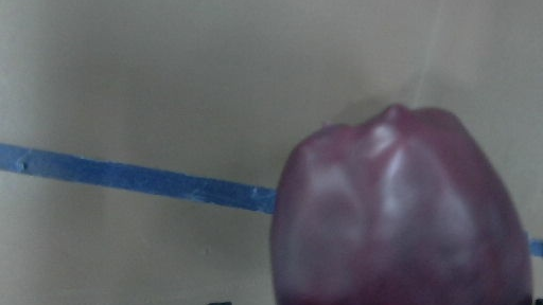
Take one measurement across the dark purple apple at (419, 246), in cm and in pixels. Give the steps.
Physical span ≈ 8.9 cm
Edges: (270, 246), (527, 246)
Span in pixels = 527 − 270 = 257 px
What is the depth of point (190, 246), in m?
0.19
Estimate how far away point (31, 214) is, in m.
0.18
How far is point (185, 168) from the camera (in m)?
0.18
